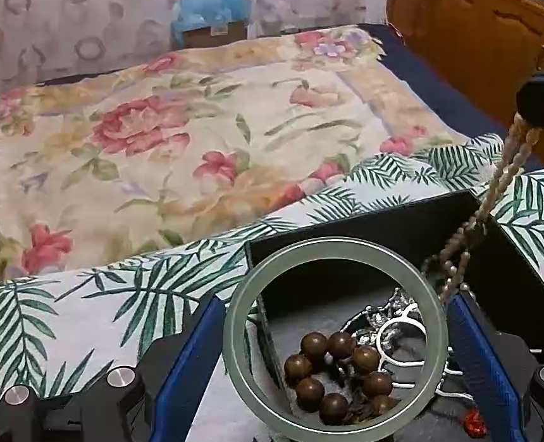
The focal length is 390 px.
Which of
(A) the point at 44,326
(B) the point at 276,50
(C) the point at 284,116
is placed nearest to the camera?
(A) the point at 44,326

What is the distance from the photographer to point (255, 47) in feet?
3.91

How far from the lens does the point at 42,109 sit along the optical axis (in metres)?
1.02

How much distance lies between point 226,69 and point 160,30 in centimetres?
89.0

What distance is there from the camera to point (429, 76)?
104.2 centimetres

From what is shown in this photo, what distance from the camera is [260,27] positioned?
71.93 inches

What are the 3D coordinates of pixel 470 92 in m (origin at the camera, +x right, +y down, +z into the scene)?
(0.860, -0.570, 1.487)

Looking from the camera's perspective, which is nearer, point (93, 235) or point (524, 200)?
point (524, 200)

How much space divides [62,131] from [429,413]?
1076 mm

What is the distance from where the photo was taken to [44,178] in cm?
80.3

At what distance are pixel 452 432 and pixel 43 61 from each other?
212.1 cm

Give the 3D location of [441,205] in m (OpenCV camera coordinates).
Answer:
(0.090, -0.008, 0.194)

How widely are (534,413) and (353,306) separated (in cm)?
15.8

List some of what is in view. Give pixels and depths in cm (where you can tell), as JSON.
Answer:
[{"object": "black box", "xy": [529, 275], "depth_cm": 15.8}, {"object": "dark wooden bead bracelet", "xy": [339, 370]}, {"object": "pale green bangle", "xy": [238, 338]}, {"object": "bed", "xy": [187, 148], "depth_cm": 83.3}]

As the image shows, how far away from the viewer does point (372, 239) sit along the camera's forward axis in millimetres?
198

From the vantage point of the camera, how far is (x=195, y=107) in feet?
3.18

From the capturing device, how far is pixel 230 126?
88.8cm

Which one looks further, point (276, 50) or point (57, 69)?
point (57, 69)
